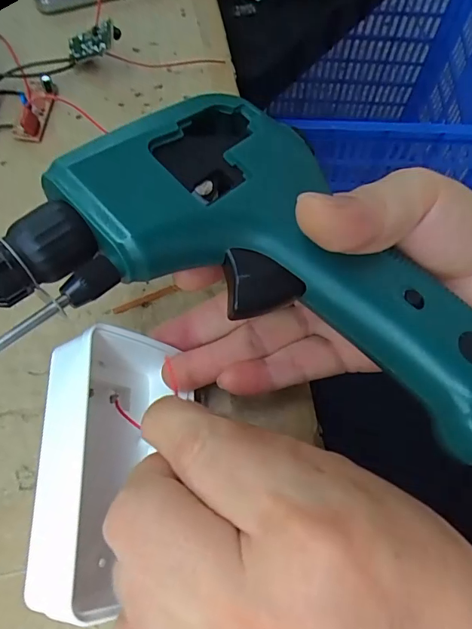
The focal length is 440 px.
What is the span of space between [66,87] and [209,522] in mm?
272

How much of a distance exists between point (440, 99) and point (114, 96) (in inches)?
46.87

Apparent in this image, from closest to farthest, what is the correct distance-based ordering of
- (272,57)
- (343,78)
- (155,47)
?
1. (155,47)
2. (272,57)
3. (343,78)

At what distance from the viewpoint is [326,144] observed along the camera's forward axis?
80.0 centimetres

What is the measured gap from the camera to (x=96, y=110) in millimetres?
269

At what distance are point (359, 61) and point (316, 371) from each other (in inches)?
50.31

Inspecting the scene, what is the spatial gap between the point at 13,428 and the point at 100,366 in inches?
2.06

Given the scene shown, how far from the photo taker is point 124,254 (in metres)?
0.142

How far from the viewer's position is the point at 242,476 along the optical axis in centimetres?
10.5

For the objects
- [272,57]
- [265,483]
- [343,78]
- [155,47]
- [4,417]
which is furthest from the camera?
[343,78]

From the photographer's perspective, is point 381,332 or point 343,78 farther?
point 343,78

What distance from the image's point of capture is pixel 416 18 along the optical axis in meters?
1.062

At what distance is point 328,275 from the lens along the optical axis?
0.159 m

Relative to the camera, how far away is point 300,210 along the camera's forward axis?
13.5 centimetres

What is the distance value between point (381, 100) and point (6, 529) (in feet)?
4.719

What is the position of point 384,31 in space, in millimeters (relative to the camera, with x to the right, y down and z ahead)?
(373, -712, 1112)

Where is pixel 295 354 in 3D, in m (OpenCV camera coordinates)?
(0.024, 0.016, 0.180)

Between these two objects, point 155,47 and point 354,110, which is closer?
point 155,47

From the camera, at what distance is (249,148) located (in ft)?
0.534

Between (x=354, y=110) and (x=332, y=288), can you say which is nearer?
(x=332, y=288)

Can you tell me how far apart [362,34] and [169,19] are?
3.354ft

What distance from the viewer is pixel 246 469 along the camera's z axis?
0.105m

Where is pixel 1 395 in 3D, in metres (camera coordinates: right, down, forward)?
(-0.105, 0.036, 0.198)
